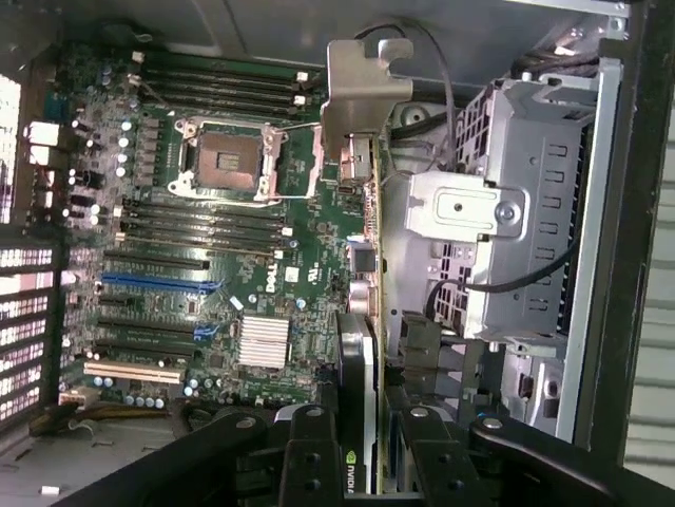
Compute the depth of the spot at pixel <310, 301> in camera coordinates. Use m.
0.382 metres.

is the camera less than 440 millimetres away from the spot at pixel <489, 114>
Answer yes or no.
Yes.

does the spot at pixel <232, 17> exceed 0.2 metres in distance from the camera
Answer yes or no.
Yes.

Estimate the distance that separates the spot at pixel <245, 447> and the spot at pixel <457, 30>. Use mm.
302 millimetres.

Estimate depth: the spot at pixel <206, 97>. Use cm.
37.3 centimetres.

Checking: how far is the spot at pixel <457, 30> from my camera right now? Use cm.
28.9 centimetres.

